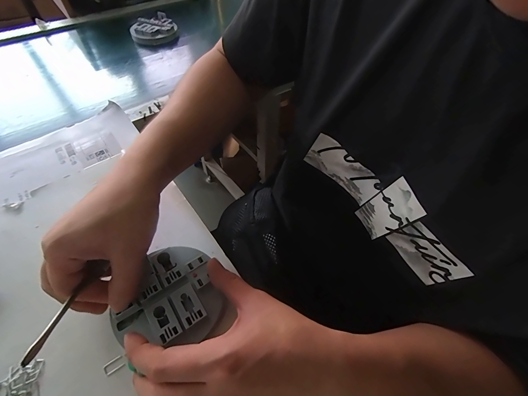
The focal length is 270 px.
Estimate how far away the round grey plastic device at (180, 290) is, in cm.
25.2
